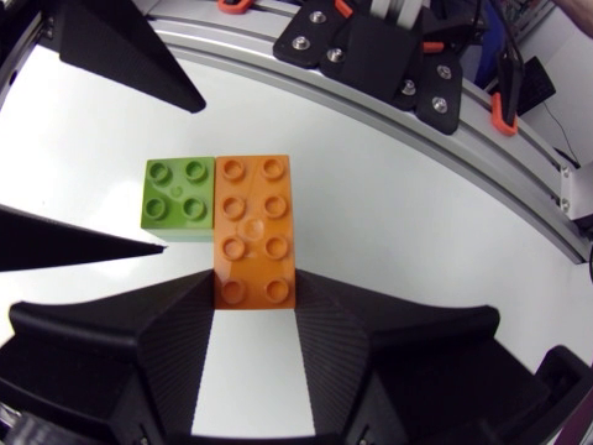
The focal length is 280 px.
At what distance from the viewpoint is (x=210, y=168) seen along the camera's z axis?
0.376 ft

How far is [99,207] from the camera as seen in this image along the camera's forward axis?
0.21 meters

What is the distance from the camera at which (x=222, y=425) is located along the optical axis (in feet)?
0.59

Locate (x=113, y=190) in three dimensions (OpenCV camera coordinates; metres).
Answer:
(-0.161, -0.026, 0.209)

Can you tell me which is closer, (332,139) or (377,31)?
(377,31)

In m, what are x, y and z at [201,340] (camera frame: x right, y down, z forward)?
(-0.030, 0.040, 0.084)

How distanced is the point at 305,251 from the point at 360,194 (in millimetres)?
62

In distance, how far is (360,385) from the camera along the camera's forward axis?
0.148 feet

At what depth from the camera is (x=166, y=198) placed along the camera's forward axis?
11.0cm

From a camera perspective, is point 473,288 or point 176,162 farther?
point 473,288

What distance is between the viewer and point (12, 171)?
0.671ft

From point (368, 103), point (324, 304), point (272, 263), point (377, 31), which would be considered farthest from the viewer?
point (368, 103)

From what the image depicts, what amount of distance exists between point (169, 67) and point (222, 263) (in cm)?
8.2

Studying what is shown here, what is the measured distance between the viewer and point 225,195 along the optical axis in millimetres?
113

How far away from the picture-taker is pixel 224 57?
0.723 feet

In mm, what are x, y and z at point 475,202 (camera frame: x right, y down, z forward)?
(168, -15, 224)

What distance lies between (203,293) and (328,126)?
0.18m

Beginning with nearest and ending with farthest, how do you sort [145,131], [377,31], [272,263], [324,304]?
1. [324,304]
2. [272,263]
3. [377,31]
4. [145,131]

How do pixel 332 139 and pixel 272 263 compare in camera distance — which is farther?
pixel 332 139

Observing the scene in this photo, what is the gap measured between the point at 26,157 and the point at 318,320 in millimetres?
360

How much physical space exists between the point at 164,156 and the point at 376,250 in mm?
191

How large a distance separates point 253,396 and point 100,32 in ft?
0.80

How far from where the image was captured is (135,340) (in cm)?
3.6
